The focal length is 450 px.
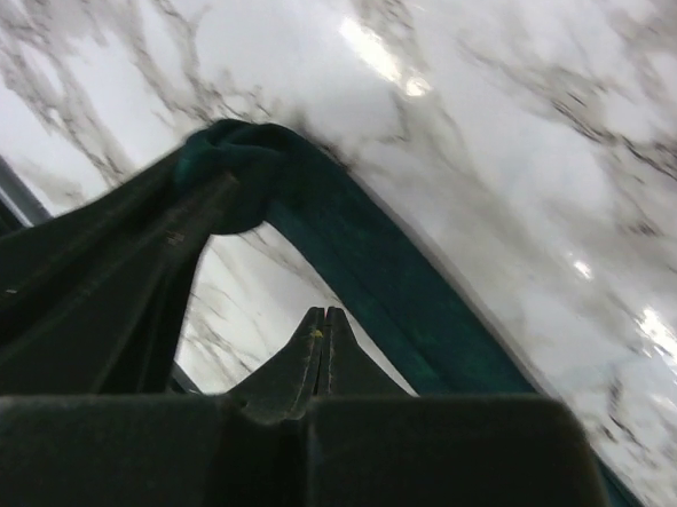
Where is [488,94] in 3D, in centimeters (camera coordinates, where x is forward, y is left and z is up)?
(14.5, -4.9, 5.2)

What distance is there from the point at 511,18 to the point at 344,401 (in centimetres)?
13.8

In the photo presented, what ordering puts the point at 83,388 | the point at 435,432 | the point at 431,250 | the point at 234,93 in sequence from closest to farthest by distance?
the point at 435,432
the point at 83,388
the point at 431,250
the point at 234,93

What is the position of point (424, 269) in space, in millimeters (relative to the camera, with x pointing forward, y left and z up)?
(181, -35, -6)

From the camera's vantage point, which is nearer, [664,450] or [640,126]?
[640,126]

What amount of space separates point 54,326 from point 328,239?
0.12 meters

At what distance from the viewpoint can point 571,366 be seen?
167mm

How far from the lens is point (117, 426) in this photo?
0.108 feet

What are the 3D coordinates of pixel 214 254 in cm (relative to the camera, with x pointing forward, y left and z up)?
(25.4, 6.9, -0.1)

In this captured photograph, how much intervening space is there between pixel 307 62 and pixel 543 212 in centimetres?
10.4

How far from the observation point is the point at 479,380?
183 mm

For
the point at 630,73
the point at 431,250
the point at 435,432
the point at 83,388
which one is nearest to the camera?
the point at 435,432

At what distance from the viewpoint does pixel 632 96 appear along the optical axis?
0.410ft

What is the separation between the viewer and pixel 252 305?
25.4 cm

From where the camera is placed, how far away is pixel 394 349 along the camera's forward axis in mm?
198

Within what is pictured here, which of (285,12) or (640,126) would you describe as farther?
(285,12)

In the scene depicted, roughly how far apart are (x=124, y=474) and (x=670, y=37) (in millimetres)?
151

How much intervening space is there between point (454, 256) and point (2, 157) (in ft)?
1.16

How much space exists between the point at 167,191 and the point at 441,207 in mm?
97

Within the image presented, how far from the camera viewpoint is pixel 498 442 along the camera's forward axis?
3.1 centimetres

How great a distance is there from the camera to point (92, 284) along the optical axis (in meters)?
0.11

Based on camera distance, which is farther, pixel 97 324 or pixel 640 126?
pixel 640 126

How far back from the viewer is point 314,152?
0.19m
